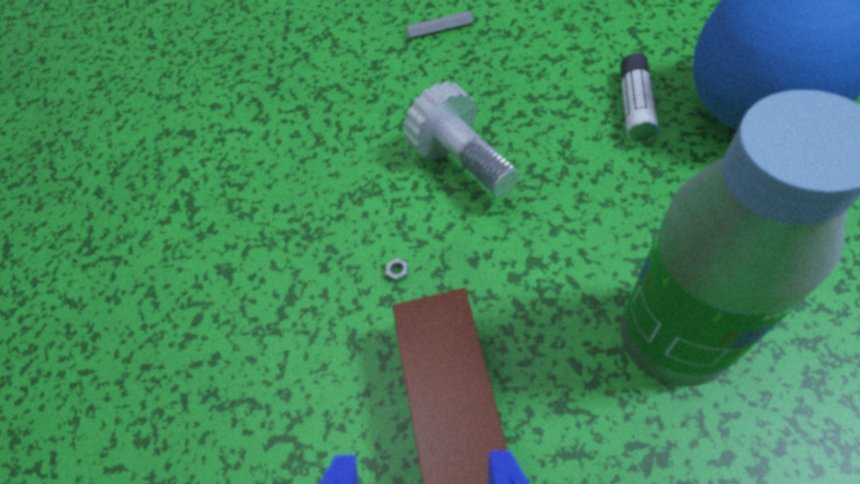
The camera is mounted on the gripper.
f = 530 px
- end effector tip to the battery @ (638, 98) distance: 22.8 centimeters.
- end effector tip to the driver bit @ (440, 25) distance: 29.1 centimeters.
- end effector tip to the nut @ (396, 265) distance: 14.7 centimeters.
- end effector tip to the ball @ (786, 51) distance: 21.7 centimeters.
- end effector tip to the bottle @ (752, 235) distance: 10.0 centimeters.
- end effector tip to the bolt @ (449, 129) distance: 18.4 centimeters.
